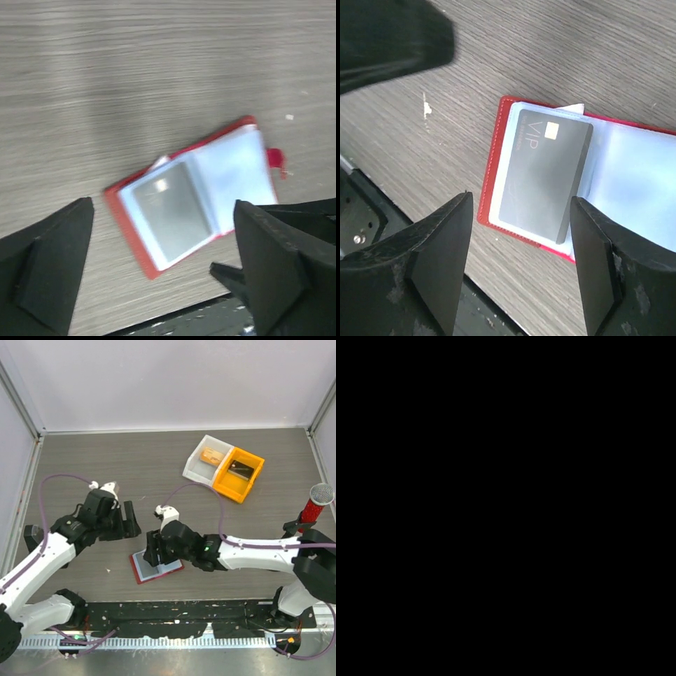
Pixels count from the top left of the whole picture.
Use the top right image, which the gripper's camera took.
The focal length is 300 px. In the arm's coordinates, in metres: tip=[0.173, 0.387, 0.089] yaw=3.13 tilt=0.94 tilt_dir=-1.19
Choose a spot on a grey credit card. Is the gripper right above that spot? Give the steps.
Grey credit card: pixel (545, 171)
Where the gripper would land: (563, 190)
Offset right in the picture ≈ -0.014 m
Offset up in the picture ≈ 0.013 m
Picture right, in the arm's axes = (cos(yaw), sin(yaw)) = (cos(3.13), sin(3.13)) = (-1.000, 0.012)
Picture up, in the arm's axes = (-sin(yaw), cos(yaw)) = (-0.012, -1.000)
Move = offset right × picture right + offset up × picture up = -0.014 × (-1.000, 0.012) + 0.013 × (-0.012, -1.000) = (0.014, -0.013) m
Goal = tip + move = (0.173, 0.387) + (0.014, -0.013) = (0.187, 0.374) m
Distance to move = √(0.014² + (-0.013)²) = 0.019 m
Lined up (within 0.02 m)? 0.019 < 0.02, so yes
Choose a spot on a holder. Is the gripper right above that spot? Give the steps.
Holder: pixel (674, 175)
Where the gripper would land: (563, 190)
Offset right in the picture ≈ 0.068 m
Offset up in the picture ≈ 0.013 m
Picture right, in the arm's axes = (cos(yaw), sin(yaw)) = (cos(3.13), sin(3.13)) = (-1.000, 0.012)
Picture up, in the arm's axes = (-sin(yaw), cos(yaw)) = (-0.012, -1.000)
Move = offset right × picture right + offset up × picture up = 0.068 × (-1.000, 0.012) + 0.013 × (-0.012, -1.000) = (-0.068, -0.012) m
Goal = tip + move = (0.173, 0.387) + (-0.068, -0.012) = (0.105, 0.375) m
Distance to move = √((-0.068)² + (-0.012)²) = 0.069 m
Lined up (within 0.02 m)? 0.069 ≥ 0.02, so no
